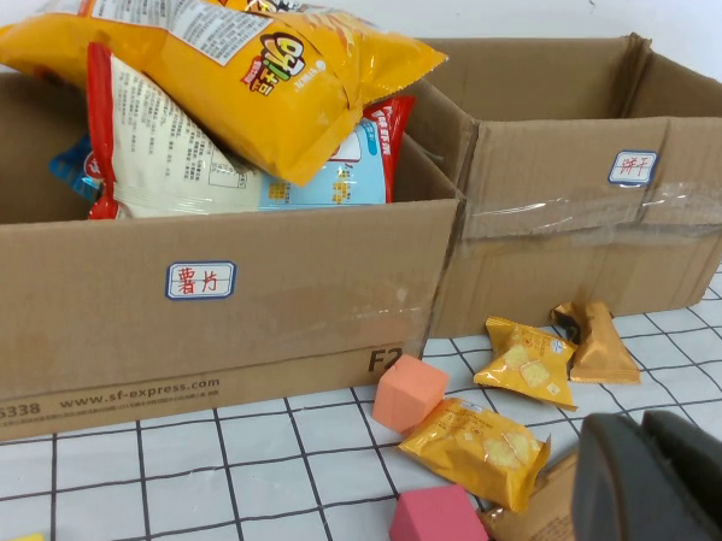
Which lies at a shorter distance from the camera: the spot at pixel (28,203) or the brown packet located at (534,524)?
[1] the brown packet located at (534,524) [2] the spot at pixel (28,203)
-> 1
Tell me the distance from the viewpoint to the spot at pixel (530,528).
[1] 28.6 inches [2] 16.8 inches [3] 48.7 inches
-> 2
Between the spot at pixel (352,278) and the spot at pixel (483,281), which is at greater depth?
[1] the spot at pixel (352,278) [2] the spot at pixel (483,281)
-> 2
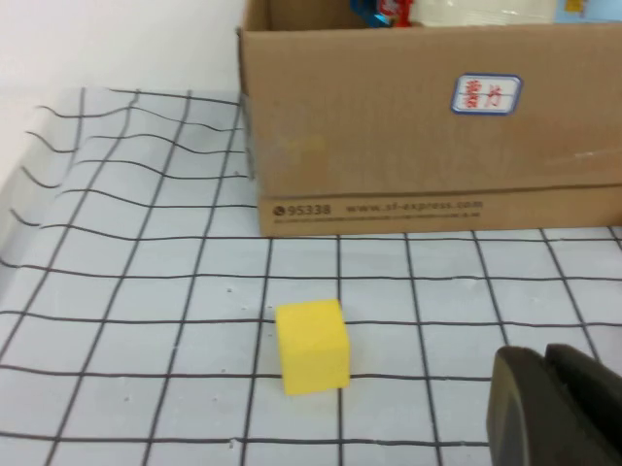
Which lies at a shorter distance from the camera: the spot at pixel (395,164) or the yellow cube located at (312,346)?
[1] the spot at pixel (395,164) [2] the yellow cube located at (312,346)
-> 2
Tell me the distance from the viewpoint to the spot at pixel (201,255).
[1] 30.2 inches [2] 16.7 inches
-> 2
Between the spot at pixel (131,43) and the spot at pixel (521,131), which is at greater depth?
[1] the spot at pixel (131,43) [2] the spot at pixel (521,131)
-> 1
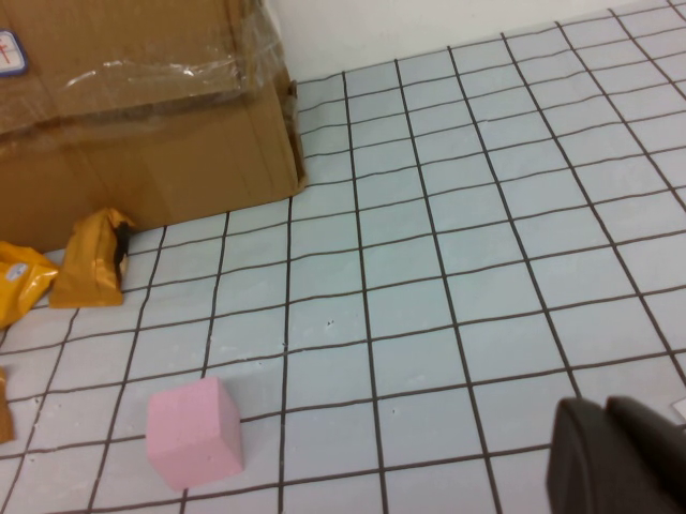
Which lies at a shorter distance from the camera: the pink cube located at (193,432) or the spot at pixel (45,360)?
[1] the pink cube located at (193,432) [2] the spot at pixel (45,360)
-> 1
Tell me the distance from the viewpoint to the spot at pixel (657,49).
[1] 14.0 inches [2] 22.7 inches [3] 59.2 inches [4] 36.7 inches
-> 2
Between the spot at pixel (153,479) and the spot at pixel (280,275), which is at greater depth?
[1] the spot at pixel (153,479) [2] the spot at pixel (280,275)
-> 2
